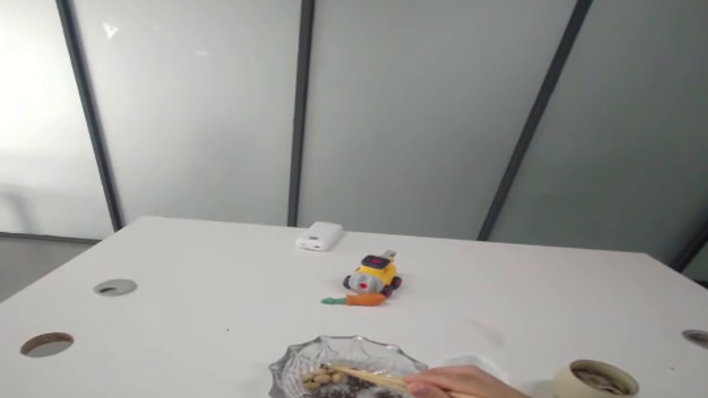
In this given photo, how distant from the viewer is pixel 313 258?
811 mm

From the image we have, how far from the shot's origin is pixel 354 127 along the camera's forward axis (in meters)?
2.05

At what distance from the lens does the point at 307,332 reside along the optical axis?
21.95 inches

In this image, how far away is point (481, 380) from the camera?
31.5cm

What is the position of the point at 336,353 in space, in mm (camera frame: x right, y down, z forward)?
(-20, 251, 468)

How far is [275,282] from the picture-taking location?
0.69 metres

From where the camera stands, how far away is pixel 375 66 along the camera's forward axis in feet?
6.32

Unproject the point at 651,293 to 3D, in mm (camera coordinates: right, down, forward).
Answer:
(562, 246, 838)

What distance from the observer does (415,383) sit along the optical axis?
311 millimetres

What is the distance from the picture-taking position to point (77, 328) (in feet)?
1.62

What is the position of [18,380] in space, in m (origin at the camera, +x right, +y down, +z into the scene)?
(-0.387, 0.269, 0.375)

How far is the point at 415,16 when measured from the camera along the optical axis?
1.86 meters
